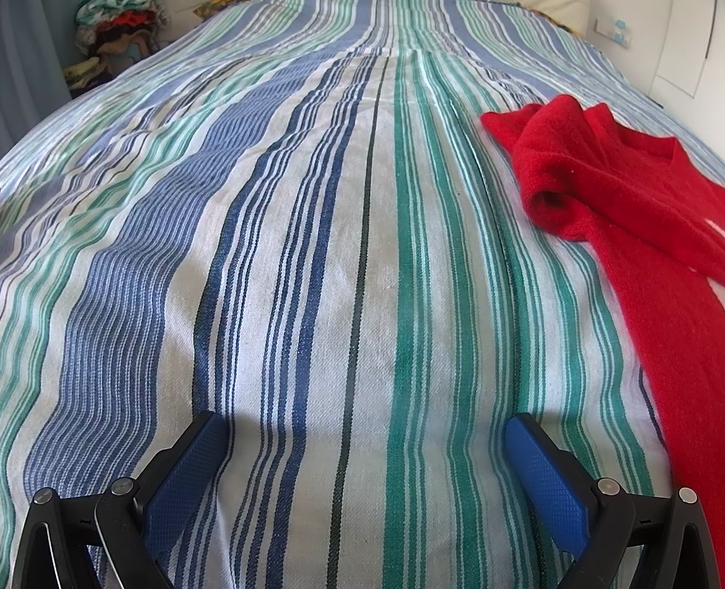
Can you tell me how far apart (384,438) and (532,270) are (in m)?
0.088

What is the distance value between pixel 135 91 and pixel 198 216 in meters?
0.478

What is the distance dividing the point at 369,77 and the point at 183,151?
0.201m

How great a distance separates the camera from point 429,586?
0.056 m

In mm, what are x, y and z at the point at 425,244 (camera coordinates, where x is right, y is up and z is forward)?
(24, 19, 125)

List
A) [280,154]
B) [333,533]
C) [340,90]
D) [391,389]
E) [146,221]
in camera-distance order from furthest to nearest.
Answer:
[340,90] → [280,154] → [146,221] → [391,389] → [333,533]

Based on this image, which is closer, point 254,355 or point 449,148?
point 254,355

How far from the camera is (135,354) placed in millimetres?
94

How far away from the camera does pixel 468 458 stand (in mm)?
79

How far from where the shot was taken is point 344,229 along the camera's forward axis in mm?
129

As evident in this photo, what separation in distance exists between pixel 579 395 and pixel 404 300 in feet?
0.223

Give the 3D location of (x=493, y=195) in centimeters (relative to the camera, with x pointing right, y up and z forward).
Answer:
(6.5, 5.1, 15.3)

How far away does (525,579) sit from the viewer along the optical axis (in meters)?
0.054

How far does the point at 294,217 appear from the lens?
133 millimetres

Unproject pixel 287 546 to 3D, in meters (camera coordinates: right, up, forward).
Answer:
(-0.019, -0.062, 0.063)

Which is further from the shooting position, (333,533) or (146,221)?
(146,221)

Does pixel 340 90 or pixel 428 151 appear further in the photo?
pixel 340 90

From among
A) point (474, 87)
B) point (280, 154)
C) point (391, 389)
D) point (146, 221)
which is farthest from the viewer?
point (474, 87)

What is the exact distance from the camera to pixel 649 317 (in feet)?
0.339

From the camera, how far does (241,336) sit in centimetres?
9.9

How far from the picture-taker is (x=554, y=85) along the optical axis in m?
0.394
